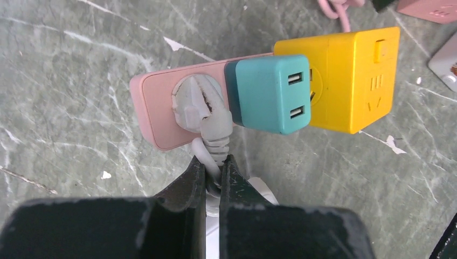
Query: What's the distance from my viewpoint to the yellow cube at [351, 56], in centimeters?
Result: 12.9 centimeters, roughly.
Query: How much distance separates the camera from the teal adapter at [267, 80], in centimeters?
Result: Roughly 12.3 centimeters.
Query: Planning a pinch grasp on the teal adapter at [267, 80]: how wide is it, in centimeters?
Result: Looks like 4.8 centimeters.
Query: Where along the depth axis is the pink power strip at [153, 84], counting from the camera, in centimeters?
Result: The depth is 12.1 centimeters.
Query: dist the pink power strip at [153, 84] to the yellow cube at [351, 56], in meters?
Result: Roughly 0.110 meters.
